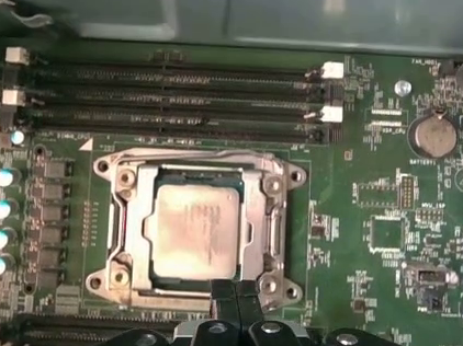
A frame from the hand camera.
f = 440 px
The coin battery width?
2.3 centimetres.
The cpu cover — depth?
20.4 centimetres.
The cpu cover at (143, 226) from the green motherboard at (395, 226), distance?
12.2 centimetres.
